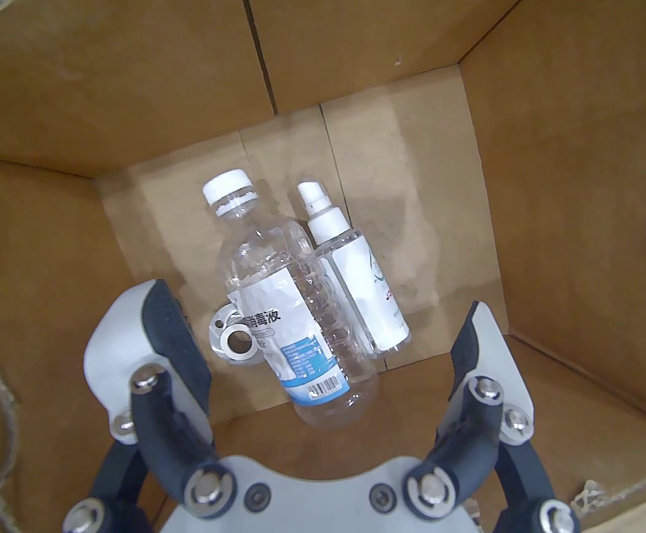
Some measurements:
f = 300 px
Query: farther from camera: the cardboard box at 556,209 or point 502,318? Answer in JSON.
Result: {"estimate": "point 502,318"}
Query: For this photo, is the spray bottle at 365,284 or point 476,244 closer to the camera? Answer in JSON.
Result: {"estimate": "spray bottle at 365,284"}
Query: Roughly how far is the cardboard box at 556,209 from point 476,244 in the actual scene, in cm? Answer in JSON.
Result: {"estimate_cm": 7.7}
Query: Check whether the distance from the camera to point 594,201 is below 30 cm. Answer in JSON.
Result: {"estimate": true}
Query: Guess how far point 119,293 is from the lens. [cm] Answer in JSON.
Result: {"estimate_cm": 21.4}
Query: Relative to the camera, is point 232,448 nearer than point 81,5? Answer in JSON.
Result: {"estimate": false}
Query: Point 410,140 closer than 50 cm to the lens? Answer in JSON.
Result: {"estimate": true}
